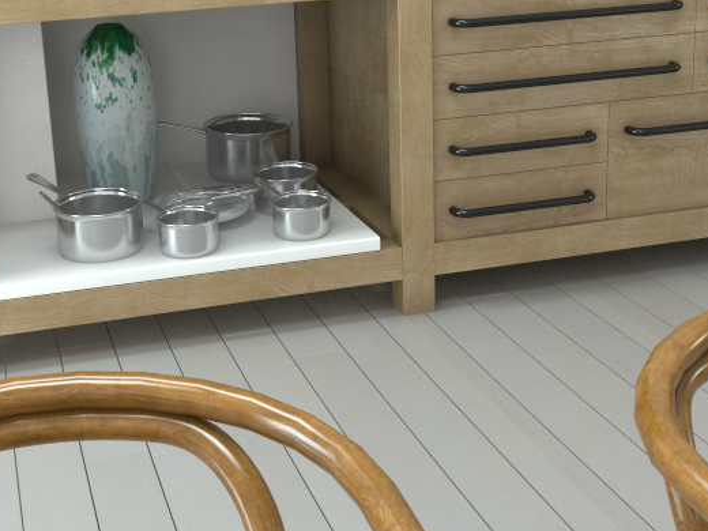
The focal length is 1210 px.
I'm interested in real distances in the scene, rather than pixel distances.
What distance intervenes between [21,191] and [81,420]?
2.27 meters

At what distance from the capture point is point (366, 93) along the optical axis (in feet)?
11.2

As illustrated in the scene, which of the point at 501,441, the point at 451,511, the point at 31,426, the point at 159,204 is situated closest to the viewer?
the point at 31,426

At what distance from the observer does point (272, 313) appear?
3.13 m

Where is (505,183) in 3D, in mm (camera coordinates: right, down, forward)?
(385, -210, 3082)

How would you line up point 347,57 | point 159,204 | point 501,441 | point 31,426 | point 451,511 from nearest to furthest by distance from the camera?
1. point 31,426
2. point 451,511
3. point 501,441
4. point 159,204
5. point 347,57

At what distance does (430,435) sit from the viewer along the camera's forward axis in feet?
8.17

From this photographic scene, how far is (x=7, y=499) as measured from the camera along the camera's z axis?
2.28 m

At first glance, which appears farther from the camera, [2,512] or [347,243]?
[347,243]

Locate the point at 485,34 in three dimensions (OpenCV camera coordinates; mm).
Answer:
(321, -565, 2939)

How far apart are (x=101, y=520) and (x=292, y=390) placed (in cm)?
62

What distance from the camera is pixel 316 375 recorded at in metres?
2.77

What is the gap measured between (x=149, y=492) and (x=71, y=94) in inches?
65.6

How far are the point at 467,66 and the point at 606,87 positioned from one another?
392 mm

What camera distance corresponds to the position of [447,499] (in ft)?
7.40

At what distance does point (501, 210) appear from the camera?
3041 mm

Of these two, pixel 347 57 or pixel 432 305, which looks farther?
pixel 347 57

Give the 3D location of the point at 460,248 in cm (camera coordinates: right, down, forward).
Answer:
(27, -4, 309)

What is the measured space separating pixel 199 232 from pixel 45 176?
0.59 metres

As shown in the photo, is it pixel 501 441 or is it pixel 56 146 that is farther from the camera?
pixel 56 146

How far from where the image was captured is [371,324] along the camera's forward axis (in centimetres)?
305

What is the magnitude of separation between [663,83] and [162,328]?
1.43 meters

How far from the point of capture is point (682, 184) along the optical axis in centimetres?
325
